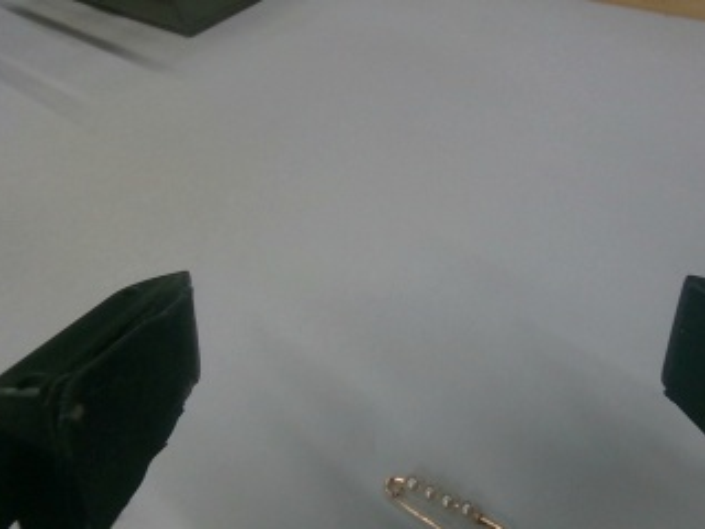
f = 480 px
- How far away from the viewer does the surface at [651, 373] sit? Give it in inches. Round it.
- approx. 6 in
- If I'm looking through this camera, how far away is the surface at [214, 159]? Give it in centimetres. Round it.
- approx. 27 cm
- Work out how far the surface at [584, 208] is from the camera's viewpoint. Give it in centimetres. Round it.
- approx. 21 cm
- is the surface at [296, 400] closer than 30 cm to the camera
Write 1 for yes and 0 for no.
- 1
